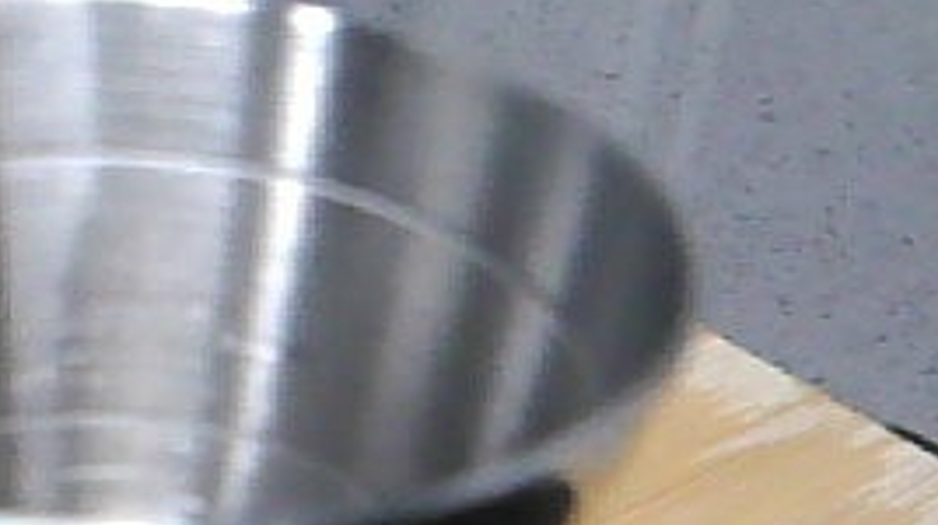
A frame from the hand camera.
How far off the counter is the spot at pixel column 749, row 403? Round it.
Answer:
Roughly 2 centimeters
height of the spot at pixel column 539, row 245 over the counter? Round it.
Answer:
Roughly 12 centimeters
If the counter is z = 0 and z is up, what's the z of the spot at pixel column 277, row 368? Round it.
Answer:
Roughly 11 centimeters
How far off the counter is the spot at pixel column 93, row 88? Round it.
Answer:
Roughly 13 centimeters
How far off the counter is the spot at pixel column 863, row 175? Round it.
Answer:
Roughly 0 centimeters
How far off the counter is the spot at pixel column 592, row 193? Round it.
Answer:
Roughly 12 centimeters
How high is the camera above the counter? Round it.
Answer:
Roughly 16 centimeters
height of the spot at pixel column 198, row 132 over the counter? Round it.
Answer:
Roughly 13 centimeters
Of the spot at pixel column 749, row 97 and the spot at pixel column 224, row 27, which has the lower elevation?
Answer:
The spot at pixel column 749, row 97
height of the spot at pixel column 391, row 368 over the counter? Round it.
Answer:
Roughly 11 centimeters
